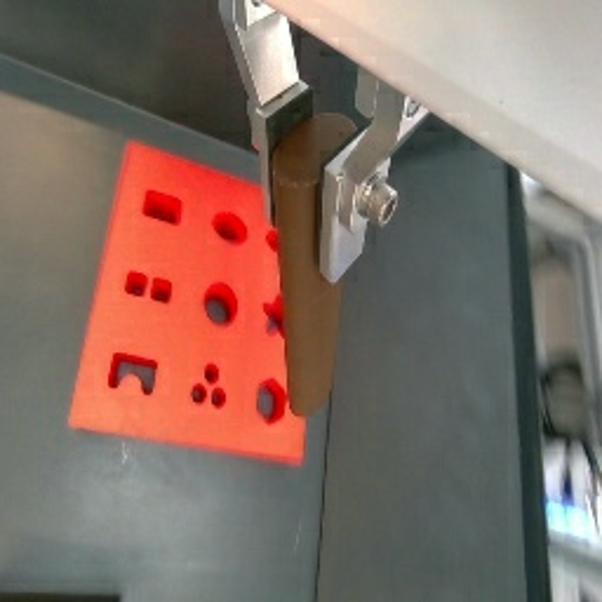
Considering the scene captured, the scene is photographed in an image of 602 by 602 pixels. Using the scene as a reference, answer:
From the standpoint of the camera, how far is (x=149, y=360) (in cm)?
37.0

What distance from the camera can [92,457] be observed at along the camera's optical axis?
0.374 meters

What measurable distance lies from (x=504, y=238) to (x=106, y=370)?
434mm

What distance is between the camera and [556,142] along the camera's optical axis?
0.065 metres

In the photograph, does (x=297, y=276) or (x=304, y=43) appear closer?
(x=297, y=276)

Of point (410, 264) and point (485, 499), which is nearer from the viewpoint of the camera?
point (485, 499)

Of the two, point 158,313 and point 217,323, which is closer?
point 158,313

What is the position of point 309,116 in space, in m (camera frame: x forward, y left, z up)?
(0.135, -0.006, 0.051)

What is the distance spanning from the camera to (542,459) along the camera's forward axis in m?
0.377

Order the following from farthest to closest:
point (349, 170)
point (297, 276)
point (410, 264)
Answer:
point (410, 264)
point (297, 276)
point (349, 170)

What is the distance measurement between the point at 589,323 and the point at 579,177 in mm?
854

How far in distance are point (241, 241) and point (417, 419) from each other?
25.3 cm

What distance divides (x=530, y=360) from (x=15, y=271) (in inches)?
21.61

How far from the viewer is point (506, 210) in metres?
0.418

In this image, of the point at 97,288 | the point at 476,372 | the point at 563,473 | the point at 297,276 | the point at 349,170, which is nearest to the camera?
the point at 349,170

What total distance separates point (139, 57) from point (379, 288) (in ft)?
1.157

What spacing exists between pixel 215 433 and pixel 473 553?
10.57 inches

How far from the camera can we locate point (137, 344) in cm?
36.2

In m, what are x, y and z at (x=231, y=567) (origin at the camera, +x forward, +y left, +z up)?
(0.398, 0.068, -0.219)

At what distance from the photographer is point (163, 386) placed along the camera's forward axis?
362 mm

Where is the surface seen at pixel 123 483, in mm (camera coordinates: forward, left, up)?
(379, 177, -143)

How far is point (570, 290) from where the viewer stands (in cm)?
76.1

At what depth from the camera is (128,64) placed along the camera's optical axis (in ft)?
1.385
